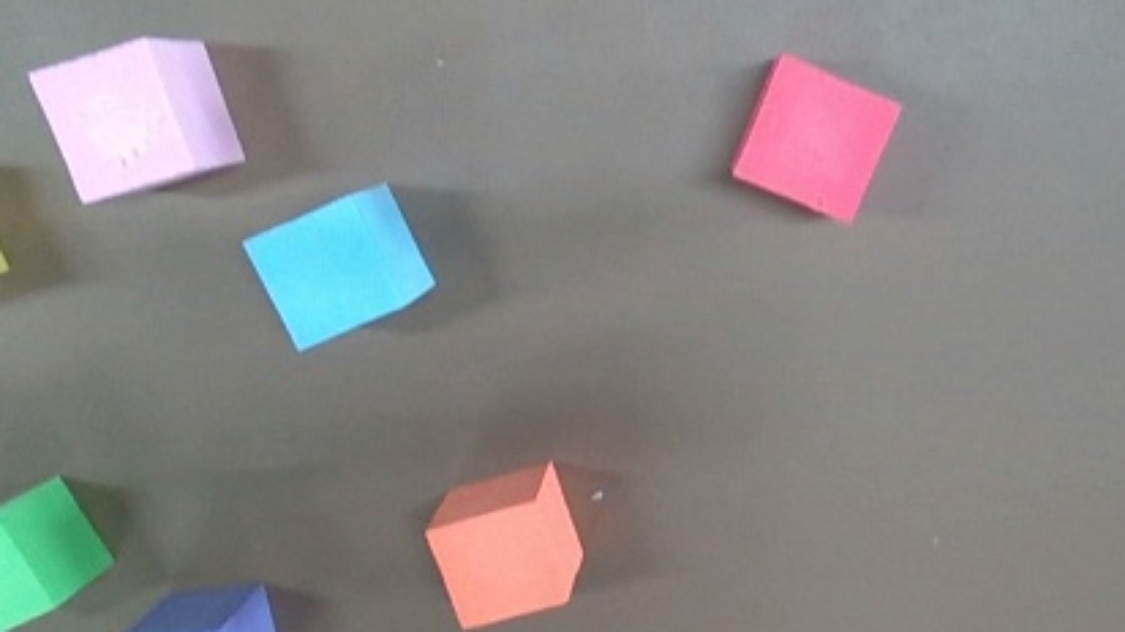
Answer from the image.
Query: how wide would u say the pink block @ 140,121 is
Report lengths in meters. No need to be exact. Reply in plain English.
Result: To grasp the pink block @ 140,121, the gripper must open about 0.08 m.
Query: how wide would u say the orange cube is
Report lengths in meters. No need to be exact. Reply in plain English.
Result: To grasp the orange cube, the gripper must open about 0.07 m.
